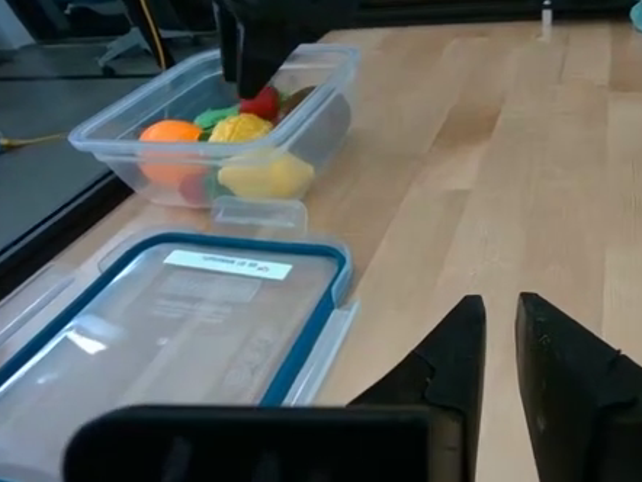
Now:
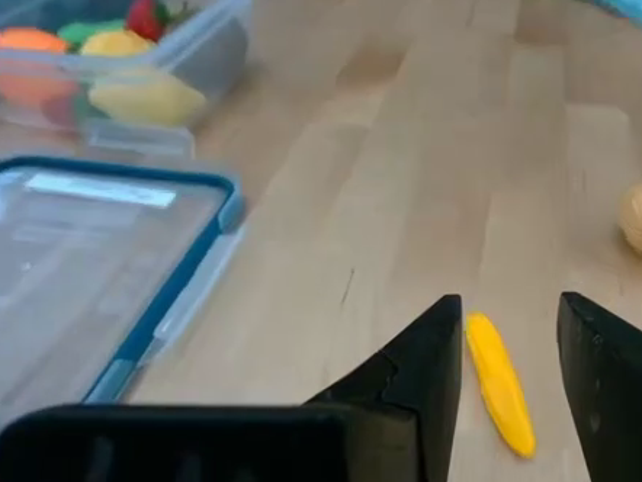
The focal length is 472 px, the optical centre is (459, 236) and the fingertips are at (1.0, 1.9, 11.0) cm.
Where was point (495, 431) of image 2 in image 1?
out of view
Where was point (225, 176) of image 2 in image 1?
[336, 247]
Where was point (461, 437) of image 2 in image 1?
out of view
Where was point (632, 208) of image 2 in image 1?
out of view
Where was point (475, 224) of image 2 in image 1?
[590, 290]
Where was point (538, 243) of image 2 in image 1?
out of view
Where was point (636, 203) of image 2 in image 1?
out of view
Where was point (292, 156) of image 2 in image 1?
[397, 222]
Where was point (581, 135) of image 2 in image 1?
out of view
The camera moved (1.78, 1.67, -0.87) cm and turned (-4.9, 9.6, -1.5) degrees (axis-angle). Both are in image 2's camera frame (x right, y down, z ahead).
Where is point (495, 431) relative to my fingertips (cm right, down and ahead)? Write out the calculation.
Match in image 1: out of view, so can't triangulate
Depth ~ 19.5 cm
Right of the camera = (x - centre x) * depth / focal length = (495 - 459) * 19.5 / 472 = 1.5 cm
Down from the camera = (y - centre y) * depth / focal length = (431 - 236) * 19.5 / 472 = 8.1 cm
From the fingertips = (right, down, depth) - fingertips = (1.5, 8.1, 19.5) - (1.0, 1.9, 11.0) = (0.5, 6.2, 8.5) cm
Is that point where the fingertips would close? no
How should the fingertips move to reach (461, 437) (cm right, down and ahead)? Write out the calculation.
Match in image 1: out of view, so can't triangulate
Depth ~ 19.3 cm
Right of the camera = (x - centre x) * depth / focal length = (461 - 459) * 19.3 / 472 = 0.1 cm
Down from the camera = (y - centre y) * depth / focal length = (437 - 236) * 19.3 / 472 = 8.2 cm
From the fingertips = (right, down, depth) - fingertips = (0.1, 8.2, 19.3) - (1.0, 1.9, 11.0) = (-0.9, 6.3, 8.3) cm
Is that point where the fingertips would close? no
